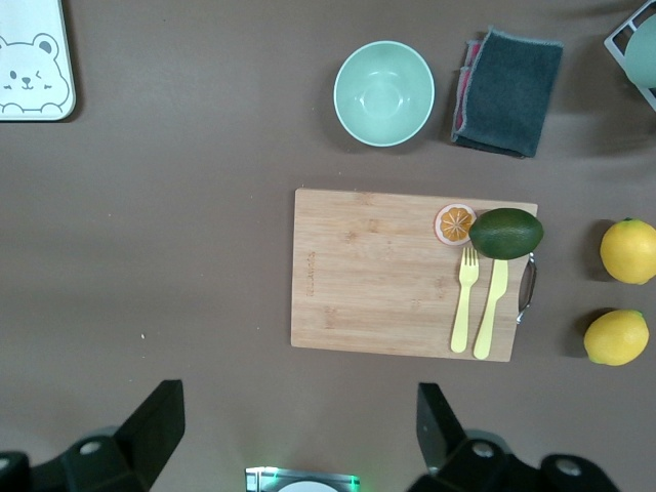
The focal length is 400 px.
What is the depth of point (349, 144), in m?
0.54
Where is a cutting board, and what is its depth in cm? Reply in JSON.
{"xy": [376, 287], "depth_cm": 57.2}
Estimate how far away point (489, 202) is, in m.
0.54
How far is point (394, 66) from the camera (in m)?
0.49
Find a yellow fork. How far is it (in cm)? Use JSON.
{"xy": [467, 277], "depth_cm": 55.2}
